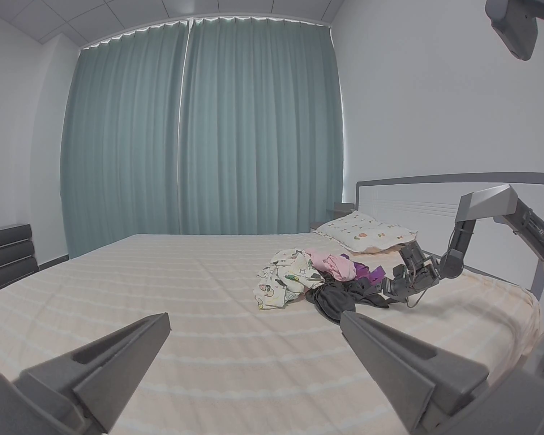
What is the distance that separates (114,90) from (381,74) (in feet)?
8.75

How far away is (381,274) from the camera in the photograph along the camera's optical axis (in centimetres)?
63.4

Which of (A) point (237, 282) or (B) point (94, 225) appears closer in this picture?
(A) point (237, 282)

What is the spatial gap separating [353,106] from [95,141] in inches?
109.92

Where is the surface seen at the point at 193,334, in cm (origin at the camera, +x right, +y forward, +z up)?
(-17.6, 36.1, -26.8)

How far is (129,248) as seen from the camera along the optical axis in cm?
96.6

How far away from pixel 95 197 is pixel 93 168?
0.34m

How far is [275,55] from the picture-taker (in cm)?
168.8

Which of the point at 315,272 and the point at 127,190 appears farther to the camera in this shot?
the point at 127,190

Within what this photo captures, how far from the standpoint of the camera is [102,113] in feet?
4.77

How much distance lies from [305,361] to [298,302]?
0.22 m

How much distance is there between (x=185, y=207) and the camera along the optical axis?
174.5 cm

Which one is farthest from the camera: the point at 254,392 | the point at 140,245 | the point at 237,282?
the point at 140,245

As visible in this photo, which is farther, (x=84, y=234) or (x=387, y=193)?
(x=84, y=234)

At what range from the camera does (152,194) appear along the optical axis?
1.68 meters

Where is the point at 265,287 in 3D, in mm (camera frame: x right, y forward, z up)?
(-16, 542, -210)

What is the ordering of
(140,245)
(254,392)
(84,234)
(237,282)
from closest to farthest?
(254,392), (237,282), (140,245), (84,234)

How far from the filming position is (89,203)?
157.1 cm

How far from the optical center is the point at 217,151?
5.669 ft

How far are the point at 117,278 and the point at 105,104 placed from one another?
2.19 metres

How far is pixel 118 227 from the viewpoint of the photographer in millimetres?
1662

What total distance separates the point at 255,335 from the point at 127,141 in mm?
2176

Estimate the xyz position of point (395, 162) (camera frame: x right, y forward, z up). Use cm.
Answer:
(87.6, 118.5, 38.9)
